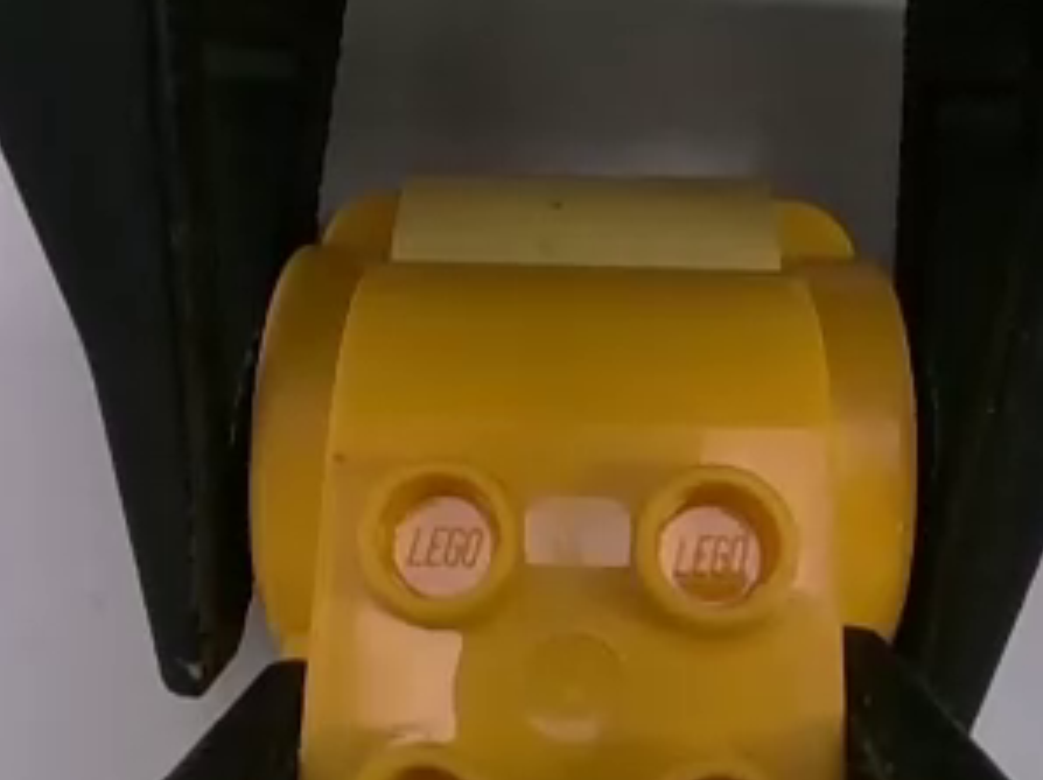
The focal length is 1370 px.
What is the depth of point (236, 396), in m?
0.111
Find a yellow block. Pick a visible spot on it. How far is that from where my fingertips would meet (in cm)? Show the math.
Where the fingertips would meet: at (555, 725), depth: about 9.5 cm
Yellow block: at (582, 498), depth: about 8.5 cm
Forward = object depth - fingertip depth = 8.5 - 9.5 = -1.0 cm
Right of the fingertips: about 0.2 cm
Down from the fingertips: about -1.8 cm
Straight-line distance = sqrt(forward^2 + right^2 + down^2) = sqrt((-1.0)^2 + 0.2^2 + (-1.8)^2) = 2.1 cm
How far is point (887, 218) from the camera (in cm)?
15.1
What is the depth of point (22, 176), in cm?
9.8
